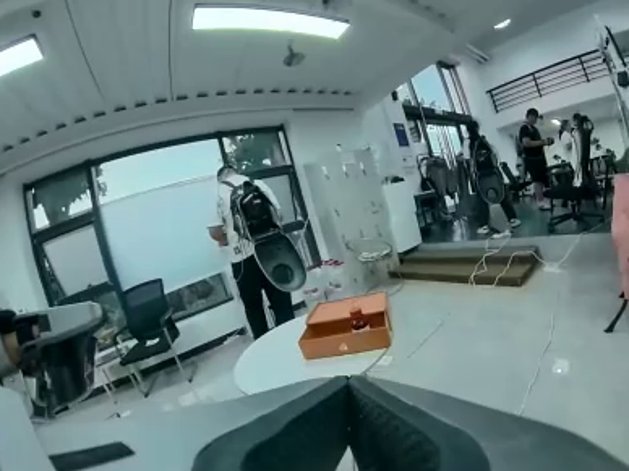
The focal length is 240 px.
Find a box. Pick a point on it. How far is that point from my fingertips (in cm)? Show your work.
Where the fingertips would meet: pixel (333, 371), depth ≈ 10.7 cm
Box: pixel (344, 326), depth ≈ 71.5 cm
Ahead = object depth − fingertip depth = 71.5 − 10.7 = 60.8 cm
Right of the fingertips ≈ -0.5 cm
Down from the fingertips ≈ 15.4 cm
Straight-line distance = √(ahead² + right² + down²) = √(60.8² + (-0.5)² + 15.4²) = 62.7 cm
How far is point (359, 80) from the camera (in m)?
3.23
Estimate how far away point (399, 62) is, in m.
2.85
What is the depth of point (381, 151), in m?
4.17
